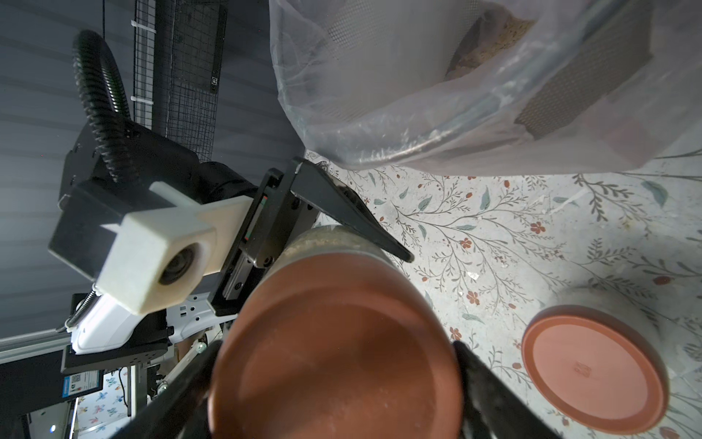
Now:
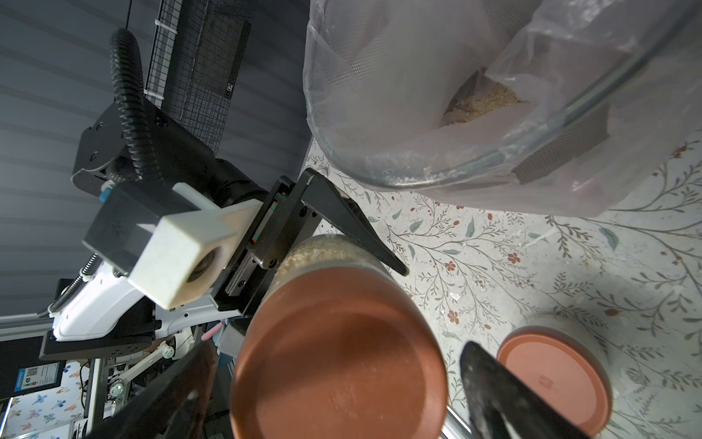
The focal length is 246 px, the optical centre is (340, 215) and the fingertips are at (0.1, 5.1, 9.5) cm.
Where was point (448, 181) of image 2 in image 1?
[431, 146]
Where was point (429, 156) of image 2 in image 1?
[406, 116]
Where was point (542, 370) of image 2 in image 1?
[576, 356]
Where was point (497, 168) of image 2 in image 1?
[492, 119]
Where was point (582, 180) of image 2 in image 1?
[616, 123]
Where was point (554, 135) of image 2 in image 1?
[569, 56]
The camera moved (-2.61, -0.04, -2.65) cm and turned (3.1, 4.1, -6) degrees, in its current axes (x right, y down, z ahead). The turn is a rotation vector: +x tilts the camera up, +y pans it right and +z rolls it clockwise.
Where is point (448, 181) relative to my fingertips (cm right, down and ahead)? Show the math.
Match in image 1: (431, 146)
Lens distortion: small
Corrected for the turn = (431, 146) rotated by (-3.1, -4.1, 6) degrees = (416, 170)
Disparity in x = 416 - 448 = -32 px
Pixels from centre = 416 - 340 = 76 px
Depth = (focal length * move right - pixels from centre * move ahead) / disparity = (246 * (-2.61) - 76 * (-2.65)) / (-32) = (-642.06 - (-201.4)) / (-32) = -440.66 / (-32) = 13.8 cm
Right of the camera = (x - centre x) * depth / focal length = (448 - 340) * 13.8 / 246 = 6.1 cm
Down from the camera = (y - centre y) * depth / focal length = (181 - 215) * 13.8 / 246 = -1.9 cm
From the fingertips = (right, down, depth) - fingertips = (6.1, -1.9, 13.8) - (0.1, 5.1, 9.5) = (6.0, -7.0, 4.3) cm
Between the fingers? no
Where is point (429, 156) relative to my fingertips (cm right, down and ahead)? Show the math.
Match in image 1: (406, 116)
Lens distortion: small
Corrected for the turn = (406, 116) rotated by (-3.1, -4.1, 6) degrees = (395, 139)
Disparity in x = 395 - 429 = -34 px
Pixels from centre = 395 - 340 = 55 px
Depth = (focal length * move right - pixels from centre * move ahead) / disparity = (246 * (-2.61) - 55 * (-2.65)) / (-34) = (-642.06 - (-145.75)) / (-34) = -496.31 / (-34) = 14.6 cm
Right of the camera: about 5.3 cm
Down from the camera: about -3.3 cm
From the fingertips = (right, down, depth) - fingertips = (5.3, -3.3, 14.6) - (0.1, 5.1, 9.5) = (5.2, -8.4, 5.1) cm
Between the fingers? no
